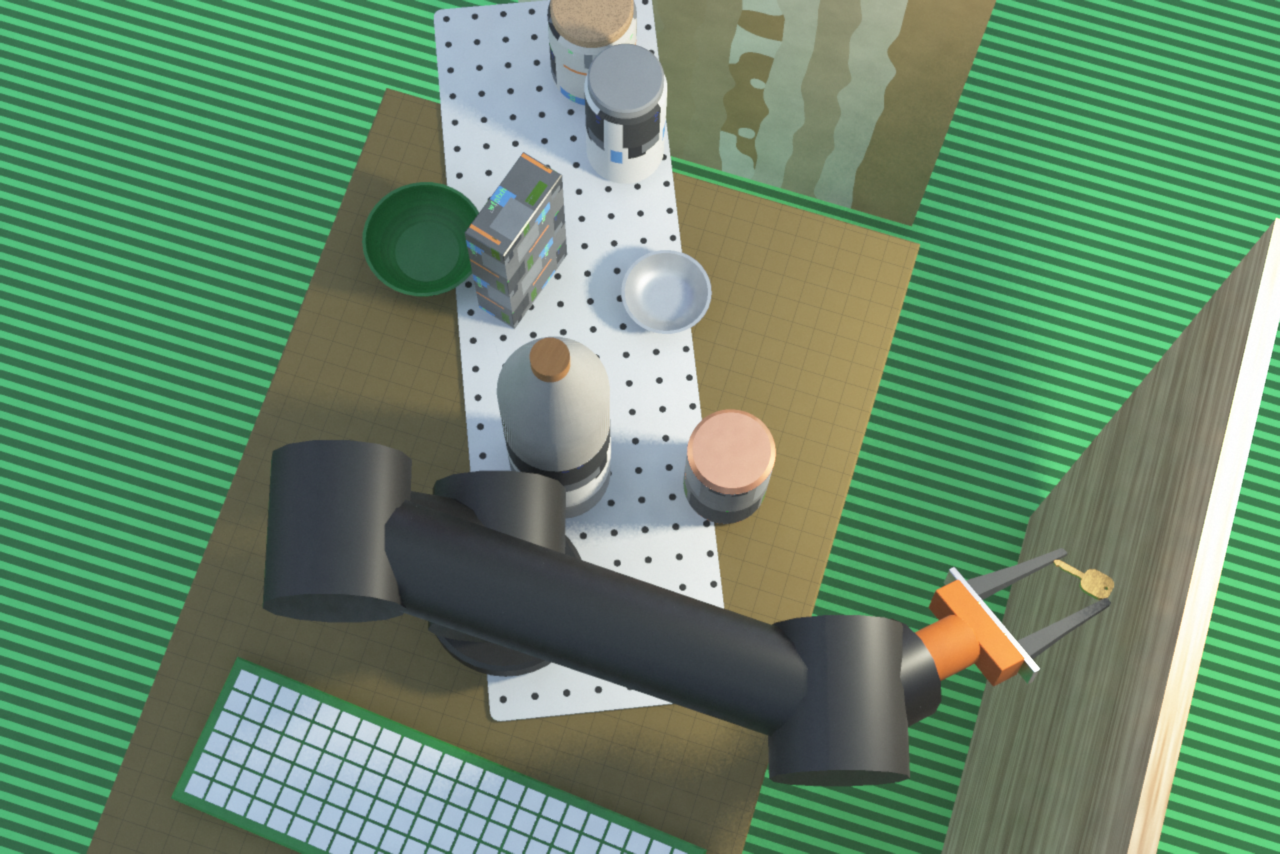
- I want to know how far the bowl at pixel (420, 238) is from the camera. Round it.
- Around 1.8 m.
- The can at pixel (728, 466) is how far from the camera? Round it.
- Around 1.6 m.
- What's the distance from my viewpoint to the bottle at pixel (558, 417)? Round it.
- Around 1.5 m.
- If I'm looking through this camera, how far away is the jar at pixel (625, 113)? Round it.
- Around 1.7 m.
